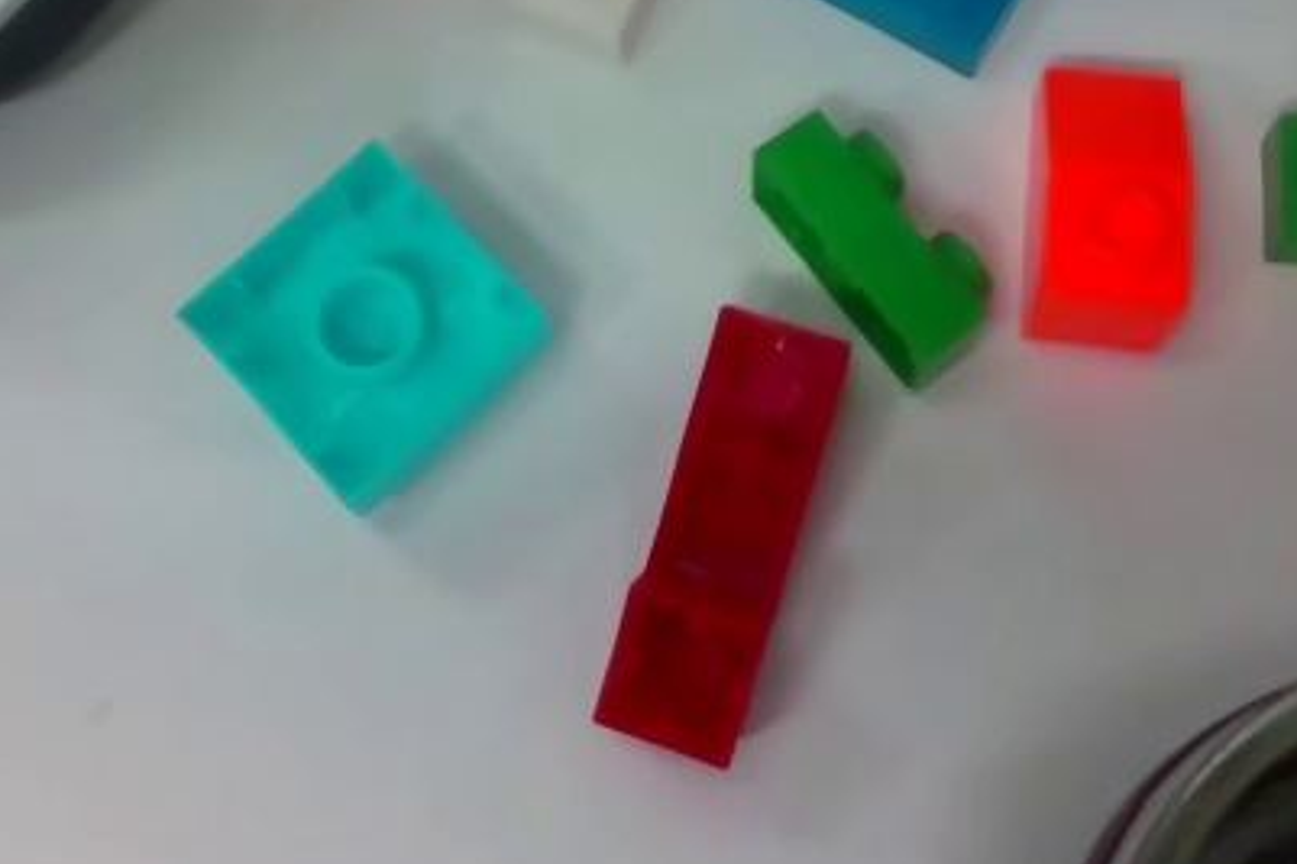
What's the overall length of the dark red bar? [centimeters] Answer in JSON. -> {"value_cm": 4.8}
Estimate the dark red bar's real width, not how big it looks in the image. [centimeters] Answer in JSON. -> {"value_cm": 1.5}
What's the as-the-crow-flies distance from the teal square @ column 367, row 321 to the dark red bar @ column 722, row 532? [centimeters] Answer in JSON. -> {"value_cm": 4.8}
